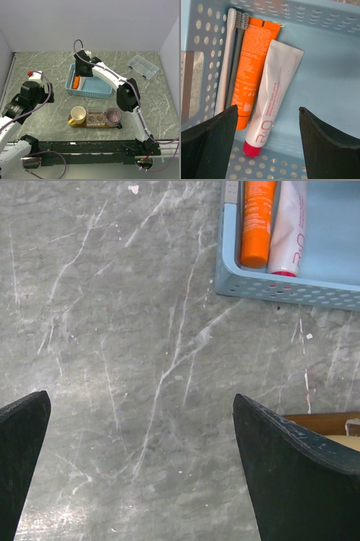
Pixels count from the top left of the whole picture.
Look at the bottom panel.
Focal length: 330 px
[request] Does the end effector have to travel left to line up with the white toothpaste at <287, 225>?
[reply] No
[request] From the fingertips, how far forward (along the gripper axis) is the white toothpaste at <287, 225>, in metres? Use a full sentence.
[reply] Ignoring sideways offset, the white toothpaste at <287, 225> is ahead of the fingertips along the gripper's axis by 0.250m.
